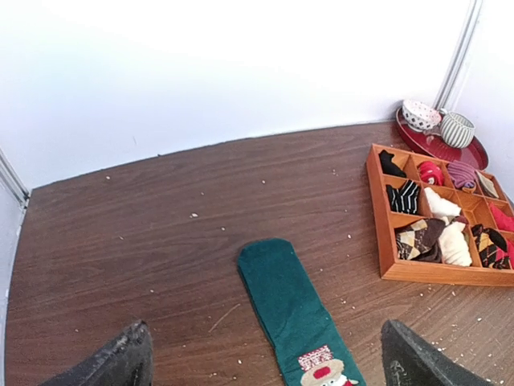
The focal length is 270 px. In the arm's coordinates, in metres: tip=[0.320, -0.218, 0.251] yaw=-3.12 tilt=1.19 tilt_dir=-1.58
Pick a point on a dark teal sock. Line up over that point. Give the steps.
Dark teal sock: pixel (311, 351)
Where the gripper would land: (255, 385)
Gap right in the picture ~ 0.066 m
Gap up in the picture ~ 0.039 m
Picture right, in the arm's axes = (cos(yaw), sin(yaw)) = (cos(-3.12), sin(-3.12)) = (-1.000, -0.022)
Picture up, in the arm's axes = (-sin(yaw), cos(yaw)) = (0.022, -1.000)
Move = gap right * picture right + gap up * picture up = 0.066 * (-1.000, -0.022) + 0.039 * (0.022, -1.000) = (-0.065, -0.040) m
Goal = tip + move = (0.320, -0.218) + (-0.065, -0.040) = (0.255, -0.258) m
Length of the move = sqrt((-0.065)**2 + (-0.040)**2) = 0.076 m
Lined up before moving (within 0.02 m)? 0.076 >= 0.02, so no
